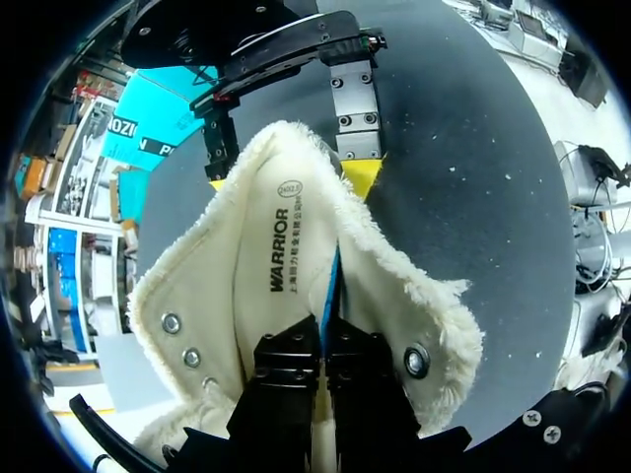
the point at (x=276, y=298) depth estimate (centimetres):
10.6
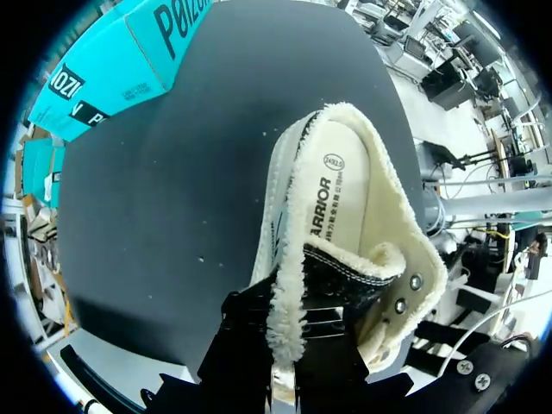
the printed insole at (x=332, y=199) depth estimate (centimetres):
13.4
